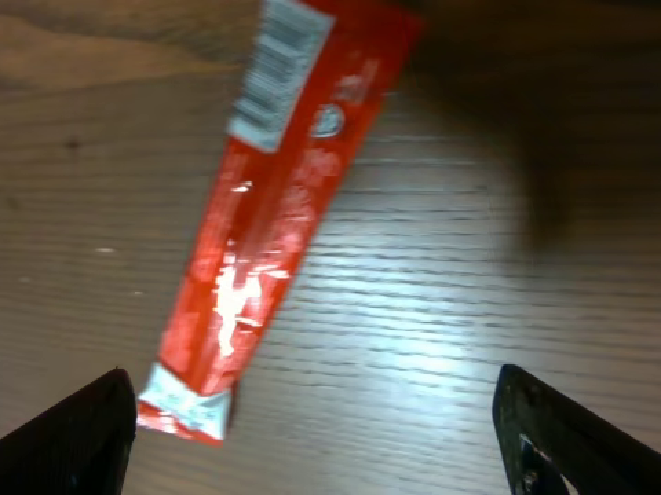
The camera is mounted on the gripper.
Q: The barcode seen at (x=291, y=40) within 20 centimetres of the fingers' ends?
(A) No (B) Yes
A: B
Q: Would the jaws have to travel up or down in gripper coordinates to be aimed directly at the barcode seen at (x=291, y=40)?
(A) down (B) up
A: B
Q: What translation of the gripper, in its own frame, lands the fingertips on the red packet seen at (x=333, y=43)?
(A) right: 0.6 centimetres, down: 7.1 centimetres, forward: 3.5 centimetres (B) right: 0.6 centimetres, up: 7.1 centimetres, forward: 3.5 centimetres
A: B
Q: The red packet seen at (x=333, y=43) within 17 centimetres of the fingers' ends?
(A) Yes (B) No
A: A
